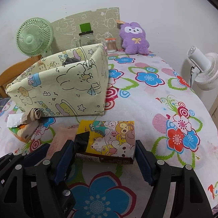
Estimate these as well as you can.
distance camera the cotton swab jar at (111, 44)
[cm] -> 47.5 centimetres, roughly.
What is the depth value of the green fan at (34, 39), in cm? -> Roughly 29.9 centimetres from the viewpoint.
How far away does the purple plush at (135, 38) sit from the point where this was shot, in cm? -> Maybe 40.4 centimetres.
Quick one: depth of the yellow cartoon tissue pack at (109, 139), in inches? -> I'd estimate 4.3 inches.
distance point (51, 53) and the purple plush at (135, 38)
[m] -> ~0.460 metres
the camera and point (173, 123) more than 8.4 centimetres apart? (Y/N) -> Y
